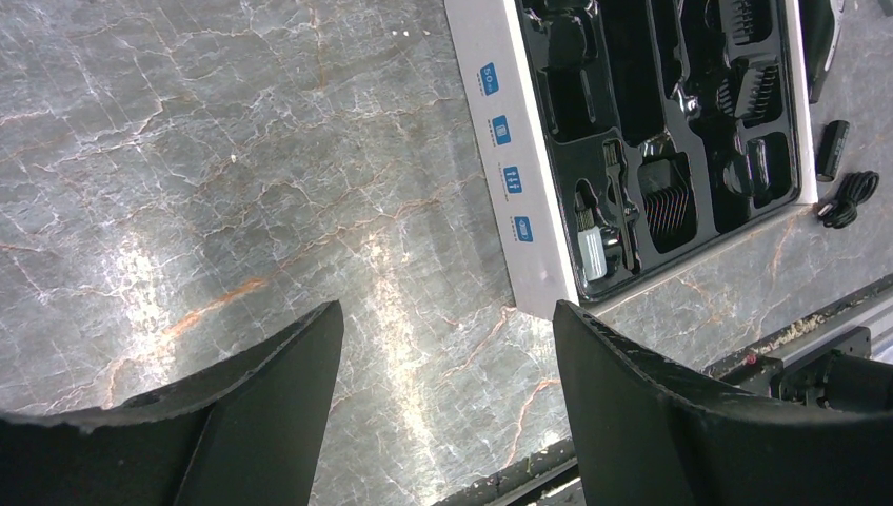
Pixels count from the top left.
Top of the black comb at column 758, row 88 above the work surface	5.4 cm
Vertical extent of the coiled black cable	1.7 cm
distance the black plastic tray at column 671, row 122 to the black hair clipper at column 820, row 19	25.5 cm
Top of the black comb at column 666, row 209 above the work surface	5.3 cm
